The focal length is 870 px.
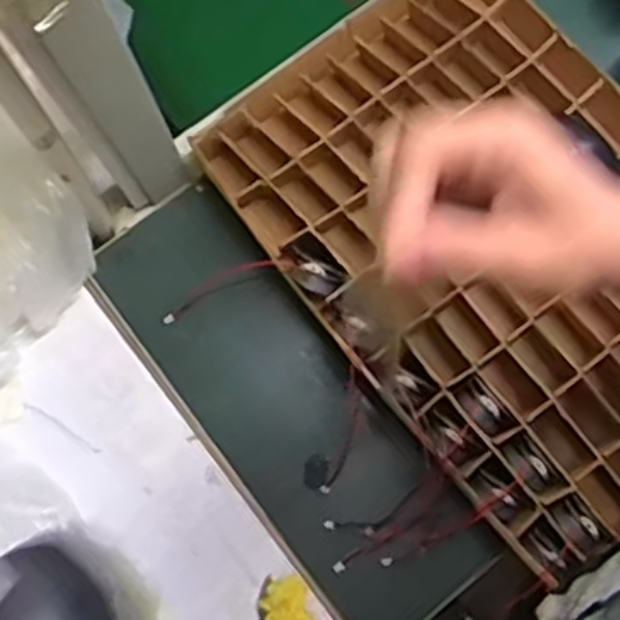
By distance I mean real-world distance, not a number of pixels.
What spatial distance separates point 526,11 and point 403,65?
0.117 metres

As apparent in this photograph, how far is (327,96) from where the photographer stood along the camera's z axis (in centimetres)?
70.4

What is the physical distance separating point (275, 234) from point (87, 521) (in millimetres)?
261

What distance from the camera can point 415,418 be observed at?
0.662 metres

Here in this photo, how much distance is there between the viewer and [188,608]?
67.3cm

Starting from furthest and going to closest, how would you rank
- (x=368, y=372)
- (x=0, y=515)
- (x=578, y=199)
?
(x=368, y=372)
(x=0, y=515)
(x=578, y=199)

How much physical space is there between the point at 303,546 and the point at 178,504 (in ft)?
0.337

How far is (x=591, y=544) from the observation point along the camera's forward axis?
64.6 cm

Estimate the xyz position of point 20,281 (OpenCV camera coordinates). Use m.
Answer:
(-0.210, -0.021, 0.636)

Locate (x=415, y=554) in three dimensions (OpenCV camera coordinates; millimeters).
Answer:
(83, 190, 690)

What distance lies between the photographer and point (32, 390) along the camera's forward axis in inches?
27.73

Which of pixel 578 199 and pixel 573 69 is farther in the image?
pixel 573 69

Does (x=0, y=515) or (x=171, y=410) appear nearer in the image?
(x=0, y=515)

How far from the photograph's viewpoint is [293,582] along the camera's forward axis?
2.221 feet

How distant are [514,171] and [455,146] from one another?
2.4cm

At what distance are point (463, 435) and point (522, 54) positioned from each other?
331 millimetres

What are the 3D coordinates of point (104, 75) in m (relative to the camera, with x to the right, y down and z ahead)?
(-0.128, -0.146, 0.532)

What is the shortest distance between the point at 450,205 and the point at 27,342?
0.489 metres

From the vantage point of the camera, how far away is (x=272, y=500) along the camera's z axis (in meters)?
0.704

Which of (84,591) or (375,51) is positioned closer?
(84,591)

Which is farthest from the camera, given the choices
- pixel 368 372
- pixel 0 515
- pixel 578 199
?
pixel 368 372

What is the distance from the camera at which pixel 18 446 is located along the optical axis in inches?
26.85

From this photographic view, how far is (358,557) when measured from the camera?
2.264ft
